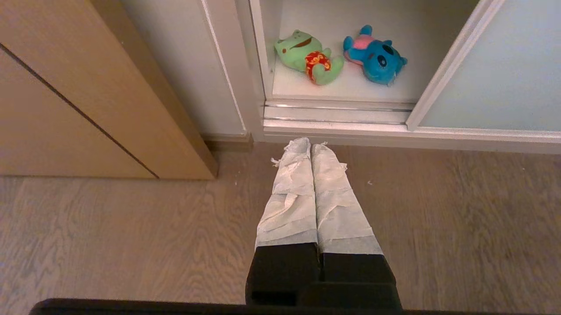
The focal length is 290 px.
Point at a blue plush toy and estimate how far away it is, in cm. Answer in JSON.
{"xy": [371, 53], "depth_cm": 73.1}
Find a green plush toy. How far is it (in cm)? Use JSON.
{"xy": [303, 55], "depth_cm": 75.4}
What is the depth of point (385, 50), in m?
0.727
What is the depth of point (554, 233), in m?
0.677
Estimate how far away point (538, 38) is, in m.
0.460
